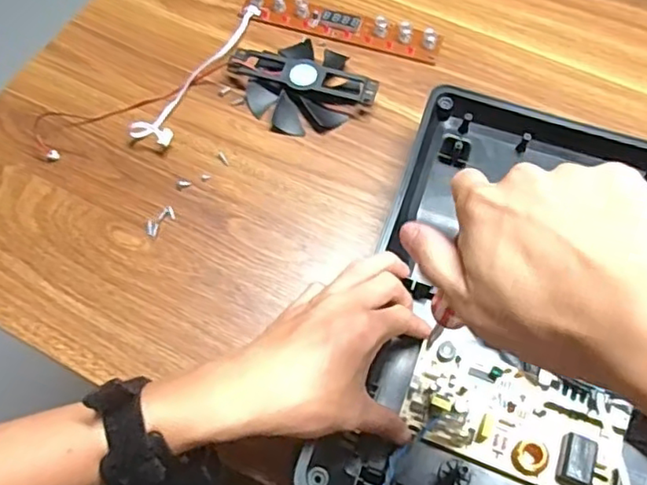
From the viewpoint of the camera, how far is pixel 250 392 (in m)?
0.367

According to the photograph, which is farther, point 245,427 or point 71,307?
point 71,307

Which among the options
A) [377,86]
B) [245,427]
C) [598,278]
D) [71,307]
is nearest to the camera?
[598,278]

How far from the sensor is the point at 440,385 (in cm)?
45.3

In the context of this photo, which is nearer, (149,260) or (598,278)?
(598,278)

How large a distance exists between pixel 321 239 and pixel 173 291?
127 mm

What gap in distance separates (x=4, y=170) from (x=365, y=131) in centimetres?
32.6

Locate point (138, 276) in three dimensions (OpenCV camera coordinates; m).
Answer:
(-0.151, 0.027, 0.515)

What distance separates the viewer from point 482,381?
0.453 metres

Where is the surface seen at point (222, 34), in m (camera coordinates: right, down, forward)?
(-0.104, -0.216, 0.637)

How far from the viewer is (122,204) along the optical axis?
54.0 centimetres

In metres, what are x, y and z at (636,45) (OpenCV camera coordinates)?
(0.320, -0.202, 0.632)

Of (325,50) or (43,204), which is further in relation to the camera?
(325,50)

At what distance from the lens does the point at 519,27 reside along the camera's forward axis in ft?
2.092

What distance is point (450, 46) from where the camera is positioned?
0.616 metres

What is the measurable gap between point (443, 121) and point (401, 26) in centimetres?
13.6

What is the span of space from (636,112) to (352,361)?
15.20 inches

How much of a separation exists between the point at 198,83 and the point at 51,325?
0.253 m

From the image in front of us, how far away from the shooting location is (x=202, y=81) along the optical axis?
59.1 centimetres

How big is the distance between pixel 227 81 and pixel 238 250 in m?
0.175

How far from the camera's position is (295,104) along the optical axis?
572 mm

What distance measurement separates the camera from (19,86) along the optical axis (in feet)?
1.941

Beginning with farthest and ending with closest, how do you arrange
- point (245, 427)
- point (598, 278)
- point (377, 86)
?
point (377, 86) → point (245, 427) → point (598, 278)
